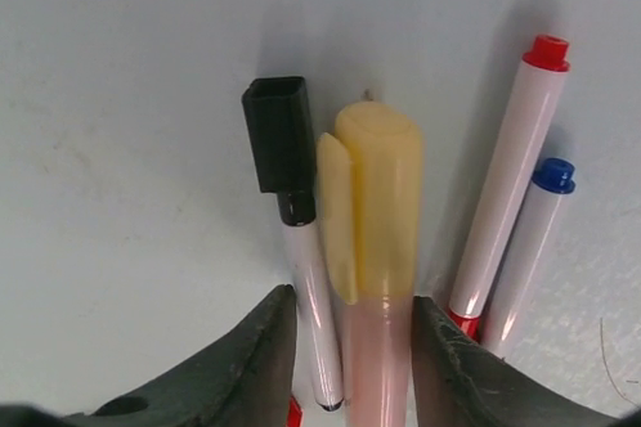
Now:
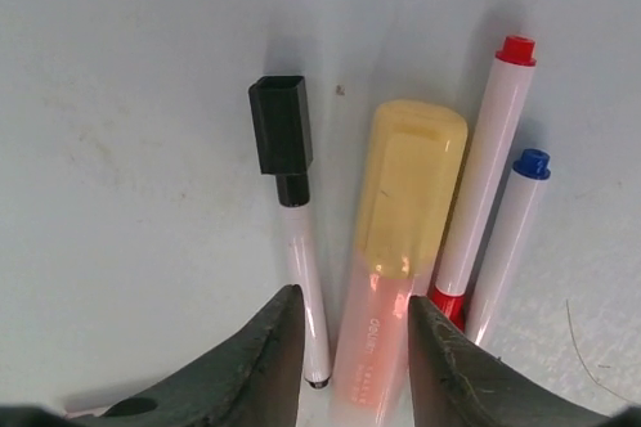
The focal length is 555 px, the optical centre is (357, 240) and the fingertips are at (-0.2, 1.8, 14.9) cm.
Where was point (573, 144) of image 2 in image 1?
[607, 156]
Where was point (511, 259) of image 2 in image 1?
[532, 274]
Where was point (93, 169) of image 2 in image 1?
[70, 181]
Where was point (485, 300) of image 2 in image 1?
[506, 316]
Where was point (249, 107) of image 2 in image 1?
[243, 116]
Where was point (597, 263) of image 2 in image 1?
[637, 279]
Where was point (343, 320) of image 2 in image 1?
[351, 340]
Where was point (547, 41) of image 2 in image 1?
[582, 44]
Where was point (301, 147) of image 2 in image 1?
[303, 160]
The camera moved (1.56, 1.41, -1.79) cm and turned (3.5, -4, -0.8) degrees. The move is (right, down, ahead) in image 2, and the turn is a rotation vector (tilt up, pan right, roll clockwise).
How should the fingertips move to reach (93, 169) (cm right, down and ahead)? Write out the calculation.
Same point in image 1: (70, 181)
Lens distortion: small
With the camera's turn undone = (70, 181) rotated by (-3.5, 4, 0.8) degrees = (119, 213)
Parallax in y = 213 − 169 = 44 px
Pixels from centre = 213 − 240 = -27 px
Depth = (focal length × move down − pixels from centre × move ahead) / parallax = (555 × 1.41 − (-27) × (-1.79)) / 44 = (782.55 − 48.33) / 44 = 734.22 / 44 = 16.7 cm
Right of the camera = (x − centre x) × depth / focal length = (93 − 357) × 16.7 / 555 = -7.9 cm
Down from the camera = (y − centre y) × depth / focal length = (169 − 240) × 16.7 / 555 = -2.1 cm
Offset = (right, down, depth) − fingertips = (-7.9, -2.1, 16.7) − (-0.2, 1.8, 14.9) = (-7.7, -3.9, 1.8) cm
Between the fingers? no
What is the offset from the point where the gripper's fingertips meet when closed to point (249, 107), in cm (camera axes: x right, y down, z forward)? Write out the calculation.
Same point in image 1: (243, 116)
Lens distortion: small
With the camera's turn undone = (243, 116) rotated by (-3.5, 4, 0.8) degrees = (285, 151)
Parallax in y = 151 − 107 = 44 px
Pixels from centre = 151 − 240 = -89 px
Depth = (focal length × move down − pixels from centre × move ahead) / parallax = (555 × 1.41 − (-89) × (-1.79)) / 44 = (782.55 − 159.31) / 44 = 623.24 / 44 = 14.2 cm
Right of the camera = (x − centre x) × depth / focal length = (249 − 357) × 14.2 / 555 = -2.8 cm
Down from the camera = (y − centre y) × depth / focal length = (107 − 240) × 14.2 / 555 = -3.4 cm
Offset = (right, down, depth) − fingertips = (-2.8, -3.4, 14.2) − (-0.2, 1.8, 14.9) = (-2.6, -5.2, -0.7) cm
Between the fingers? no
